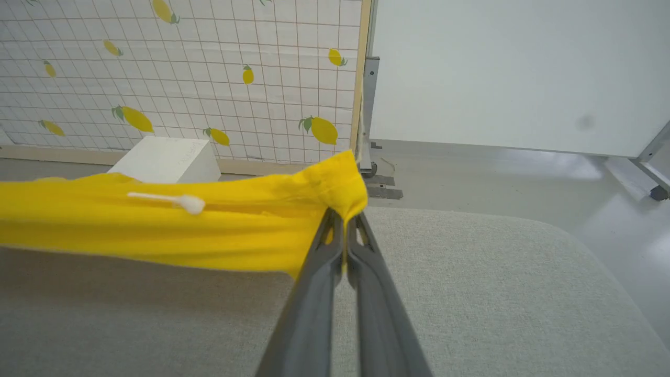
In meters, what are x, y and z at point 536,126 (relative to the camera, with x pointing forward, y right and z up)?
(0.917, 0.730, 0.223)

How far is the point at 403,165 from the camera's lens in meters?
1.012

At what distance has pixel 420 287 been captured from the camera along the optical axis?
10.27 inches

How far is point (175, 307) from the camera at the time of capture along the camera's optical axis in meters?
0.232

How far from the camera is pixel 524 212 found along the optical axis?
0.856 m

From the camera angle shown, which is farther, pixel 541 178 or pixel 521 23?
pixel 541 178

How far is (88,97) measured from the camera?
2.429 ft

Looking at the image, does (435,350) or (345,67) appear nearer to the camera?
(435,350)

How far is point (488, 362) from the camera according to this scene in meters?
0.213

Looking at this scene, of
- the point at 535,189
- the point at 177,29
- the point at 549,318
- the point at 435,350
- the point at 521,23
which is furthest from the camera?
the point at 535,189

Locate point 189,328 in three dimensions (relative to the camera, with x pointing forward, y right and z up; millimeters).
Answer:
(219, -126, -120)

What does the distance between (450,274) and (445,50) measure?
2.413ft

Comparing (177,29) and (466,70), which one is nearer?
(177,29)

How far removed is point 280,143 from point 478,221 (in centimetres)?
62.4

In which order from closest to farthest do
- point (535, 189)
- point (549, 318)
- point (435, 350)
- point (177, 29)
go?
point (435, 350) < point (549, 318) < point (177, 29) < point (535, 189)

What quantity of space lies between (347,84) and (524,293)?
1.937 ft

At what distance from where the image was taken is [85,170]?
35.01 inches

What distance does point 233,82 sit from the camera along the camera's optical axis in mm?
693

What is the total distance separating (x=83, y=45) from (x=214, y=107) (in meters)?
0.356

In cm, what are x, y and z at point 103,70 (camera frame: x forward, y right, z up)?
(68.4, -63.8, 32.7)

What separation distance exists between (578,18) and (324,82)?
2.436 ft

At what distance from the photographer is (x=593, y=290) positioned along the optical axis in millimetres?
276

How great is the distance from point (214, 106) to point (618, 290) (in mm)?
895
